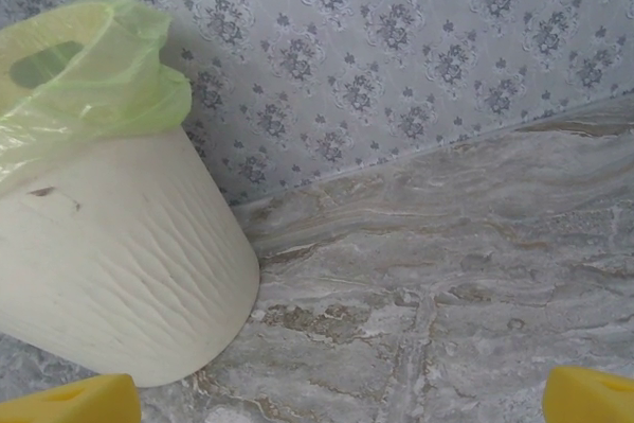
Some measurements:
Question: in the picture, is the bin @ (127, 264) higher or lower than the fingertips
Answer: Higher.

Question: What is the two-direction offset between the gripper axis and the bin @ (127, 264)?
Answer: Left: 16.2 cm; down: 8.5 cm.

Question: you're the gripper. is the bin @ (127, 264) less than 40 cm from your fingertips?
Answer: Yes.

